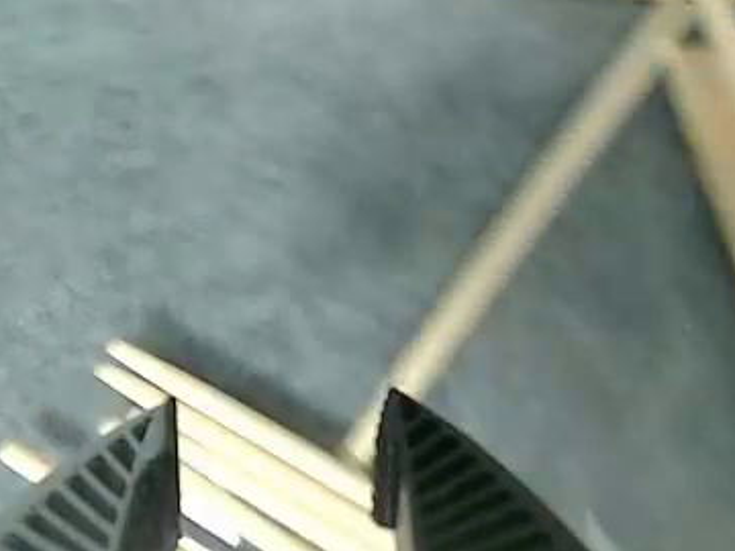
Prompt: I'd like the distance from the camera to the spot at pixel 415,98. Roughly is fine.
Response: 185 millimeters

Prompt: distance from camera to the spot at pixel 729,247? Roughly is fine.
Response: 189 millimeters

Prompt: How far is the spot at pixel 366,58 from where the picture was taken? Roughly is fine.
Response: 184 millimeters

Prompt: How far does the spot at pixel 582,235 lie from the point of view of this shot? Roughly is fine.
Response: 188 millimeters

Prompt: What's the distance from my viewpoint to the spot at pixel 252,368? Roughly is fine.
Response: 190 millimeters

